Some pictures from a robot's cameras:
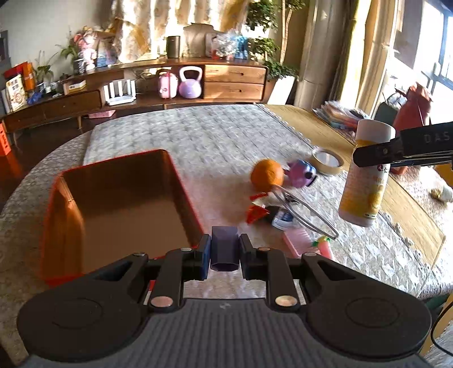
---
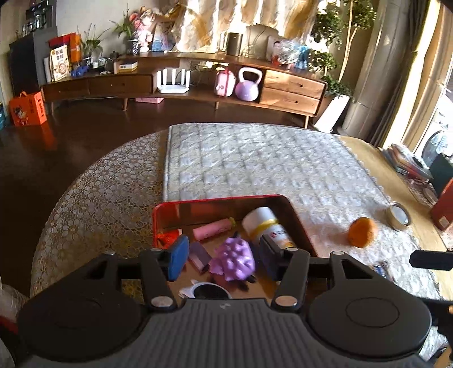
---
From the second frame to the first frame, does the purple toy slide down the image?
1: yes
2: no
2: no

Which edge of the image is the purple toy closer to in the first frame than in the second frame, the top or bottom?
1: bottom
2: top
2: top

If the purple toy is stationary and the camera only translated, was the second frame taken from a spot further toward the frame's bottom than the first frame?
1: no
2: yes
1: no

